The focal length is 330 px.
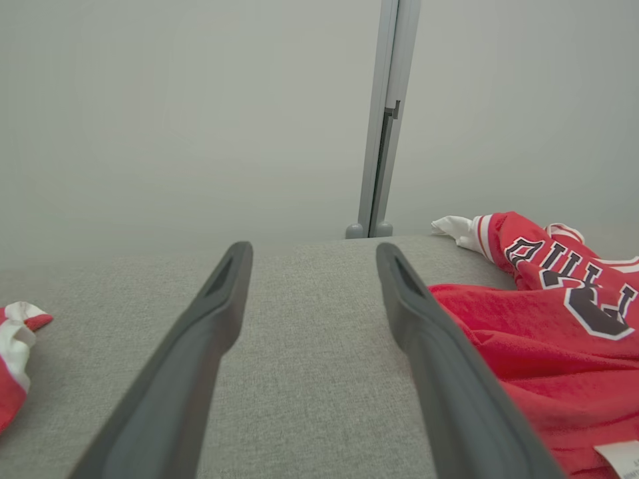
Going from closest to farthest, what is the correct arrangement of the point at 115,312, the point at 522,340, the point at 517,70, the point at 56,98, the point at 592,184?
the point at 522,340, the point at 115,312, the point at 56,98, the point at 517,70, the point at 592,184

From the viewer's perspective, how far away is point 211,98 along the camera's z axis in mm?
560

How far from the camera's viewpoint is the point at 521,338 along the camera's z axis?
21.2cm

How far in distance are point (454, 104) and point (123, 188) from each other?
0.67m

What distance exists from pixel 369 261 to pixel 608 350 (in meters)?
0.22

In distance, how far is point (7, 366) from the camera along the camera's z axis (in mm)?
179

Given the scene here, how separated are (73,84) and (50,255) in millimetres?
347

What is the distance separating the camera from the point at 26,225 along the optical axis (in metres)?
0.61

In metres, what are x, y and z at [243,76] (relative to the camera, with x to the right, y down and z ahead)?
(-0.131, -0.280, 0.550)

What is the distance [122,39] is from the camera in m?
0.49

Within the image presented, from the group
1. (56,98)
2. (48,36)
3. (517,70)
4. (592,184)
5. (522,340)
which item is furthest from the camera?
(592,184)

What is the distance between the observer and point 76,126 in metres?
0.55

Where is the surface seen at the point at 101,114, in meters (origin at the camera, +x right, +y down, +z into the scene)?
(-0.370, -0.213, 0.543)

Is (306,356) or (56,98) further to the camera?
(56,98)

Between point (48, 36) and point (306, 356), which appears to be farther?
point (48, 36)

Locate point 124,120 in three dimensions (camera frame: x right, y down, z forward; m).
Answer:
(-0.336, -0.205, 0.554)

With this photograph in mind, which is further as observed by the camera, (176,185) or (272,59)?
(176,185)

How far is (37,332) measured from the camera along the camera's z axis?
0.876 feet

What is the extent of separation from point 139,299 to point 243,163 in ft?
1.24

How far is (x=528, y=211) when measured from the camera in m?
0.80

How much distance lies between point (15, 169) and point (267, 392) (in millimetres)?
648

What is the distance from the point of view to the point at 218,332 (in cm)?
7.5

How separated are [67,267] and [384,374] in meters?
0.36
